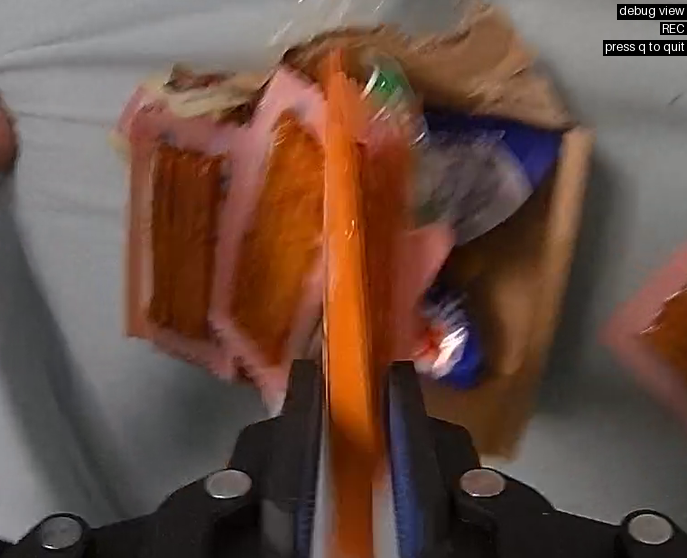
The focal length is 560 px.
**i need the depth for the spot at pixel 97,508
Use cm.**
45.7

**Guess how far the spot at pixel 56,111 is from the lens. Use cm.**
39.5

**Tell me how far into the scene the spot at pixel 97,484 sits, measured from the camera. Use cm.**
44.9

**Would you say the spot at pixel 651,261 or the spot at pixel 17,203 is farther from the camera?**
spot at pixel 17,203

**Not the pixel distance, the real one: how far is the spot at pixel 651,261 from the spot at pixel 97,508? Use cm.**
48.4

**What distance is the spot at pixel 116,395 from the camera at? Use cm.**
41.4

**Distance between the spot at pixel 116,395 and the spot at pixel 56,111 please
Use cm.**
22.9

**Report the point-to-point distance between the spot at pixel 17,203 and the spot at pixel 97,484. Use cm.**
25.7

